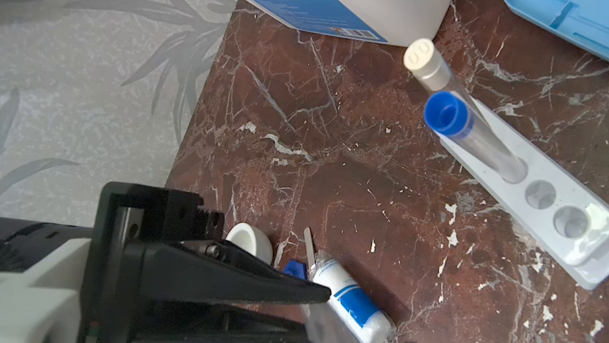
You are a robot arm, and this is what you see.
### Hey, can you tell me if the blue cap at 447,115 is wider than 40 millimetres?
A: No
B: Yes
A: No

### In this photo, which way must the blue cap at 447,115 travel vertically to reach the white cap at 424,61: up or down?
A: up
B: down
A: up

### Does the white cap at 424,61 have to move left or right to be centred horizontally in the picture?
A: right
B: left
B: left

